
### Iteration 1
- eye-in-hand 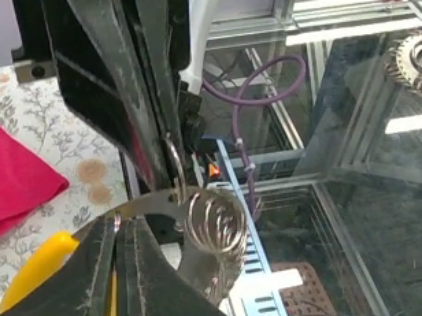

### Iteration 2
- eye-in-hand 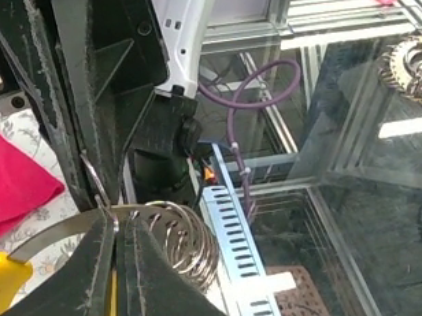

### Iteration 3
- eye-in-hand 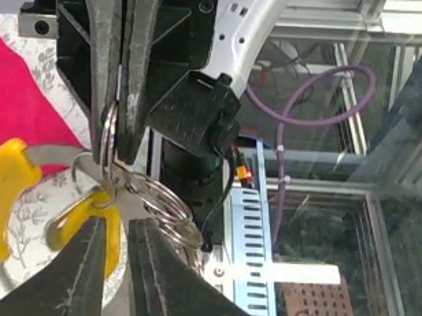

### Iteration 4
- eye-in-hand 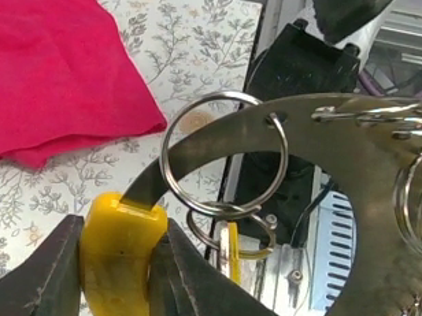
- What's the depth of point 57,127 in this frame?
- About 50.8 centimetres.
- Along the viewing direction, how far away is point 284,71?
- About 44.3 centimetres.
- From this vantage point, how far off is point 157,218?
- About 11.2 centimetres.
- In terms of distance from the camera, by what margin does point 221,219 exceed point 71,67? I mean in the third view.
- About 38.2 centimetres.
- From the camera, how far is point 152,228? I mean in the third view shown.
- About 13.1 centimetres.
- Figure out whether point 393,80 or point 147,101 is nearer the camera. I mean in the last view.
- Point 147,101.
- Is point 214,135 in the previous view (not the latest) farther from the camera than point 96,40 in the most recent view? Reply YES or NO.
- NO.
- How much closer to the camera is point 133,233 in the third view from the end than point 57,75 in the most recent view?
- 42.7 centimetres.
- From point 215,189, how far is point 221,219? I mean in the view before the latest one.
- About 3.3 centimetres.
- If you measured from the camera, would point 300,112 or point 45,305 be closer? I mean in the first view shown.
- Point 45,305.
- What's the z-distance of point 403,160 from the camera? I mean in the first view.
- About 70.4 centimetres.
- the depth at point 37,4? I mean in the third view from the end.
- About 17.5 centimetres.
